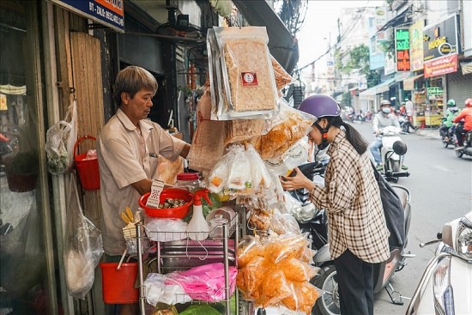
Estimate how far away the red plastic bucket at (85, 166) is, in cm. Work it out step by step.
Endpoints: (83, 135), (88, 190)
Real size ≈ 38.5 cm
Size in pixels = √((88 − 83)² + (190 − 135)²) = 55 px
Focal length ≈ 450 px
Depth = focal length × real size / size in pixels = 450 × 38.5 / 55 = 315.0 cm
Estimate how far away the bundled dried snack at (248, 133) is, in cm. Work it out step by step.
Endpoints: (226, 133), (266, 124)
Real size ≈ 20.2 cm
Size in pixels = √((266 − 226)² + (133 − 124)²) = 41 px
Depth = focal length × real size / size in pixels = 450 × 20.2 / 41 = 221.7 cm
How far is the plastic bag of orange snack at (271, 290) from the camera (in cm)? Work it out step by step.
Endpoints: (272, 269), (272, 305)
Real size ≈ 18.2 cm
Size in pixels = 305 − 269 = 36 px
Depth = focal length × real size / size in pixels = 450 × 18.2 / 36 = 227.5 cm
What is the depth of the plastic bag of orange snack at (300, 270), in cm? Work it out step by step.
Endpoints: (278, 262), (313, 276)
Real size ≈ 19.6 cm
Size in pixels = √((313 − 278)² + (276 − 262)²) = 38 px
Depth = focal length × real size / size in pixels = 450 × 19.6 / 38 = 232.1 cm
